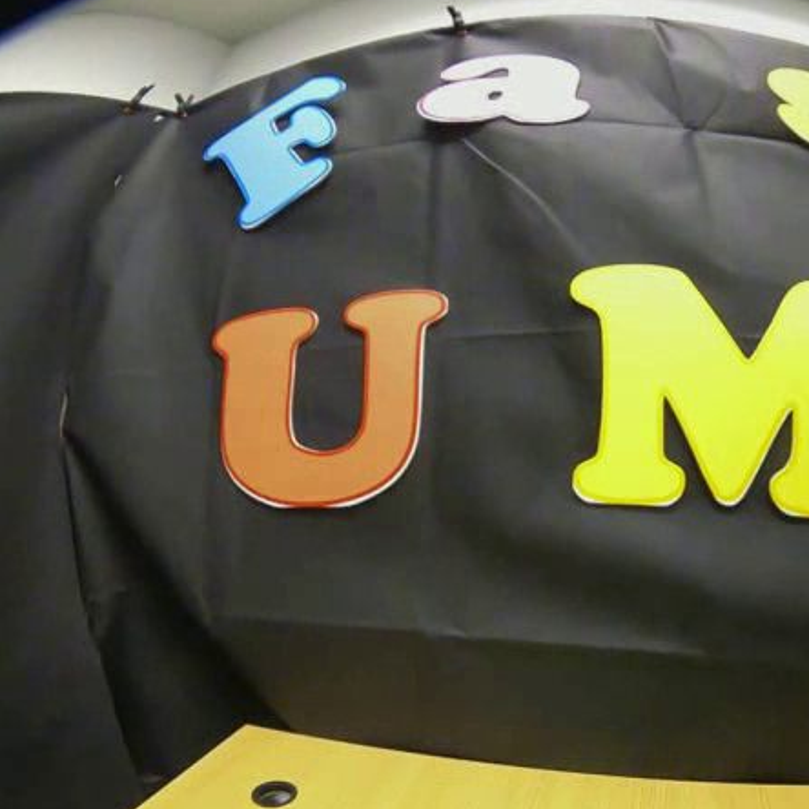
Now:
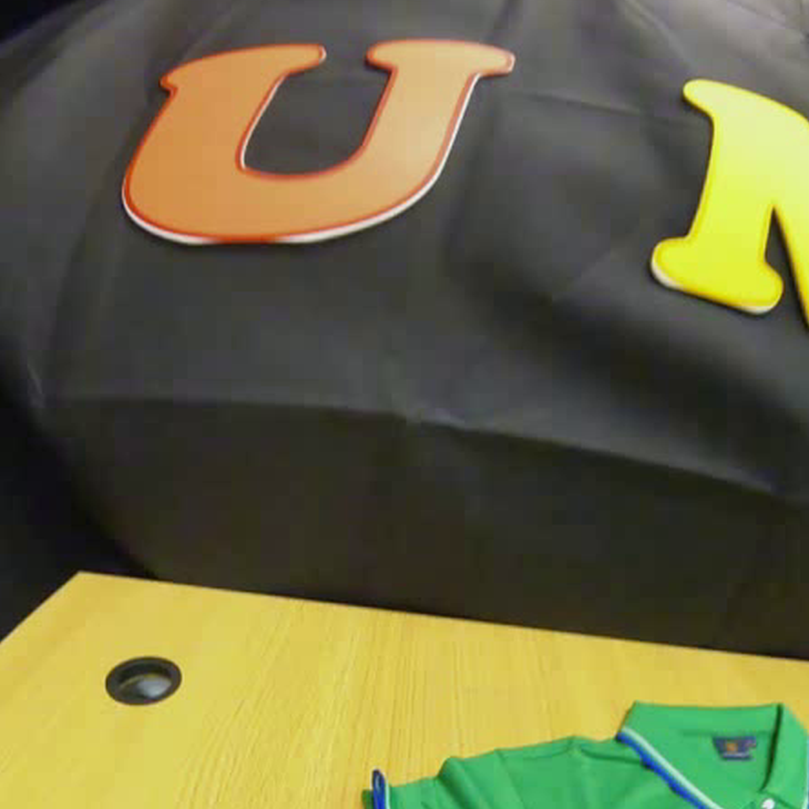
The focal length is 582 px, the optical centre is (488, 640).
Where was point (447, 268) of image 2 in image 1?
[438, 513]
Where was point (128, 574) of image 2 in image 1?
[276, 728]
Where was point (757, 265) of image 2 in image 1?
[658, 461]
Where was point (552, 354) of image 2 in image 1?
[518, 576]
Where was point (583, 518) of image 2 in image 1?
[564, 688]
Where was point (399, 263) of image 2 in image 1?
[408, 523]
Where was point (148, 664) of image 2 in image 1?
[279, 784]
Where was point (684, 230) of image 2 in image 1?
[593, 447]
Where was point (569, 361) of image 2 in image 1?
[530, 579]
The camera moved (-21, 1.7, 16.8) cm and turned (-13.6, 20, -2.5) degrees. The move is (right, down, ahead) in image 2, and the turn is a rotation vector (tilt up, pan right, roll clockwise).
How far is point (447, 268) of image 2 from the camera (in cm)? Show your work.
Match in image 1: (438, 513)
Lens distortion: too large to triangulate
Depth ≈ 33.2 cm
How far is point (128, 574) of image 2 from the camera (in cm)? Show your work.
Match in image 1: (276, 728)
Lens distortion: too large to triangulate
Depth ≈ 44.5 cm
